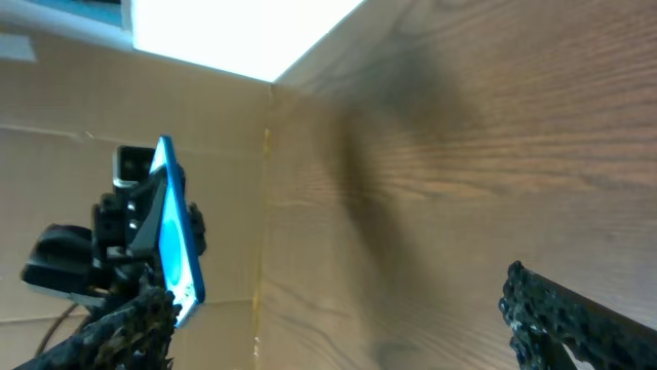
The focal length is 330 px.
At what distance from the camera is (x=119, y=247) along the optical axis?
308 mm

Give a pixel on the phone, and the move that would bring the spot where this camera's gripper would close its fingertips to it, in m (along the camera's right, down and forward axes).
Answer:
[170,231], offset (-0.125, 0.004, 0.175)

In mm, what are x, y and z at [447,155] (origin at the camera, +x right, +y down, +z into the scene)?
(143, -33, 391)

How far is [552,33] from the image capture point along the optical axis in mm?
300

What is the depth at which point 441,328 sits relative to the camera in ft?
1.22

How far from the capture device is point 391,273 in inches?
17.79

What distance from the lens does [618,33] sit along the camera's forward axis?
25.8 centimetres

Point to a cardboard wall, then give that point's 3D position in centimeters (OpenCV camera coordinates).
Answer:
(133, 113), at (-44.5, -16.2, 76.9)

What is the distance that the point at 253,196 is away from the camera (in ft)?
2.98

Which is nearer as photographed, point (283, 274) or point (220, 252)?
point (283, 274)

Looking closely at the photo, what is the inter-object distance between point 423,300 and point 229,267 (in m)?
0.59

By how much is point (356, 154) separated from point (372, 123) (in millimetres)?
58

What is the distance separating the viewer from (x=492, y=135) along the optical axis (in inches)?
13.51

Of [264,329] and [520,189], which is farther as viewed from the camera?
[264,329]

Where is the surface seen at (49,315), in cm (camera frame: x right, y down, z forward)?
(-55.0, 26.2, 65.9)

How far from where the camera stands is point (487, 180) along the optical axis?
343 millimetres

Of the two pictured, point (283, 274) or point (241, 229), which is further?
point (241, 229)

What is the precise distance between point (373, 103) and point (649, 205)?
363 mm

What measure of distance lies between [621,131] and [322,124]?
484 mm
